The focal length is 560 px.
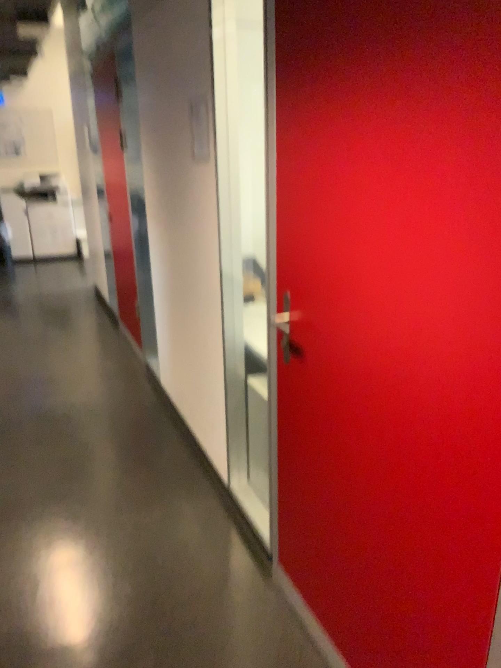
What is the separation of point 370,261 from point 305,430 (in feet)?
2.21

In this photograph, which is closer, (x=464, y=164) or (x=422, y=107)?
(x=464, y=164)

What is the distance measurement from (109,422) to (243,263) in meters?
1.42

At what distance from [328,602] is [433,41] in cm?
156

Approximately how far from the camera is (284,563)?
6.62ft

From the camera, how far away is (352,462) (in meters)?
1.48

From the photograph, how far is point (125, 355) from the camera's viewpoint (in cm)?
412

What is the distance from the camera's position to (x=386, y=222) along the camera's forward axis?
3.85 ft

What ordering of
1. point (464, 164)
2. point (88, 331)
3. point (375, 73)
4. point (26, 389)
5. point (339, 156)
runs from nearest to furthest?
point (464, 164), point (375, 73), point (339, 156), point (26, 389), point (88, 331)

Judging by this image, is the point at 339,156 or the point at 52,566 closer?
the point at 339,156

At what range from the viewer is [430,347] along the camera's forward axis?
110 centimetres

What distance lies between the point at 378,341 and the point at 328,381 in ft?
0.93

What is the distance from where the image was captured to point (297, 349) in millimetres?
1686

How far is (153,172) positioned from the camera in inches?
108

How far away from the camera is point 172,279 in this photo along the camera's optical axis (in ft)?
9.27

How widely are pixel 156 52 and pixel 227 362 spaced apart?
4.63 feet

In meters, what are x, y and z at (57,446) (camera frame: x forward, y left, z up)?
(2.93, 1.00, -0.63)

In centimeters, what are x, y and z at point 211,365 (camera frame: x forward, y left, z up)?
(248, 17, -17)

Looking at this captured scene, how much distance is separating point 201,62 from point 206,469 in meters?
1.78

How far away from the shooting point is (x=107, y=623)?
1873 mm

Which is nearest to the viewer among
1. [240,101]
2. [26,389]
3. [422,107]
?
[422,107]

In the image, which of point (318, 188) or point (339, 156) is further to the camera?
point (318, 188)

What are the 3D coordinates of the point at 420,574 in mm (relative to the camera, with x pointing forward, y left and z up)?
(1262, -384, -557)
